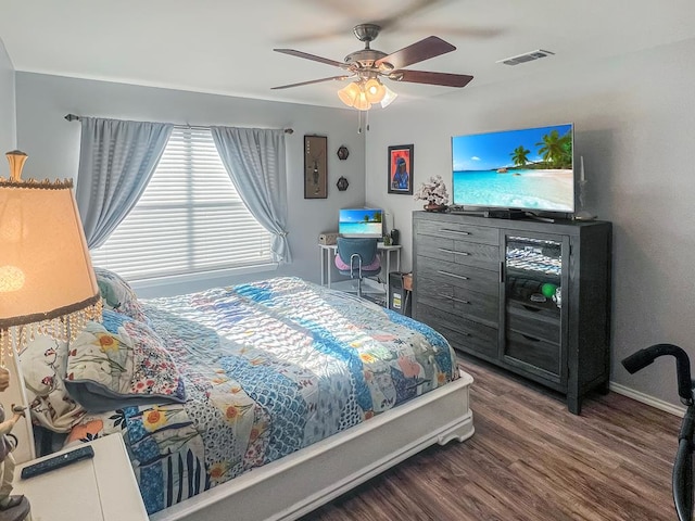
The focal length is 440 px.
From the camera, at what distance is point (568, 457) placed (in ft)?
8.21

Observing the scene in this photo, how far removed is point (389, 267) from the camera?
5.29m

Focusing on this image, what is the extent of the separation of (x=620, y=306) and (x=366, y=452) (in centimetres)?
219

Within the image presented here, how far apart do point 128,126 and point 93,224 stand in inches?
36.1

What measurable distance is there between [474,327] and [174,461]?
2.62 metres

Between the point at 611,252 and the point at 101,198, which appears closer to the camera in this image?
the point at 611,252

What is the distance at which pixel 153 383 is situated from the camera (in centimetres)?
179

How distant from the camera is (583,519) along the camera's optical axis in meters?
2.04

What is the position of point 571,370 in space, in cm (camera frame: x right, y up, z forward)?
(151, -74, 297)

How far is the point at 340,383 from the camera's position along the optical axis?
2145 mm

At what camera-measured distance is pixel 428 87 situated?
4090 millimetres

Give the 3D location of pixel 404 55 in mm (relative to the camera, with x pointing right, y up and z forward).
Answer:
(295, 1059, 2283)

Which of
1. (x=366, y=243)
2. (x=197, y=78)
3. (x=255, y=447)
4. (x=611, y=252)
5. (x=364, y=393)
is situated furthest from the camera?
(x=366, y=243)

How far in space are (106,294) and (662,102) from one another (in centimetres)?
358

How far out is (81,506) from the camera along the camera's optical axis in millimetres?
1149

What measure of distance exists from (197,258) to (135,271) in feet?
1.96

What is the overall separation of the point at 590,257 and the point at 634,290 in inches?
18.6

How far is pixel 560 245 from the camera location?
2.96 metres

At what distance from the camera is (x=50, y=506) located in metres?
1.14

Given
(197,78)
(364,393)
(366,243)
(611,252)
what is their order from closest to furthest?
(364,393) < (611,252) < (197,78) < (366,243)

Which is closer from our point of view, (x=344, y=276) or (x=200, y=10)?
(x=200, y=10)

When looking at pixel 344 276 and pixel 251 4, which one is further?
pixel 344 276

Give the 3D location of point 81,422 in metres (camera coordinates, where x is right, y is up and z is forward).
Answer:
(-0.98, -0.60, 1.63)
